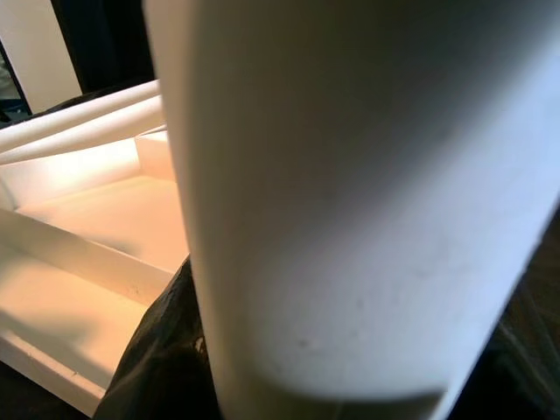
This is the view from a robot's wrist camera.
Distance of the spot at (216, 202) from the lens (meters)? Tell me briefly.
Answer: Depth: 0.05m.
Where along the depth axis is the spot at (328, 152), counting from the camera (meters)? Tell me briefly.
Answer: Looks like 0.04m.
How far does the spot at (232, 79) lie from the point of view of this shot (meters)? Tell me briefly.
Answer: That's 0.05m.
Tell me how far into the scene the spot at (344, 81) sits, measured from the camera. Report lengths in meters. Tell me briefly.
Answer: It's 0.04m away.
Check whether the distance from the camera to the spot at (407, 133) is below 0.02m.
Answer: No
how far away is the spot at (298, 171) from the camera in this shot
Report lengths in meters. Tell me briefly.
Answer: About 0.05m.
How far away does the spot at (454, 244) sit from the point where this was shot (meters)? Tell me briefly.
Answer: The depth is 0.05m.
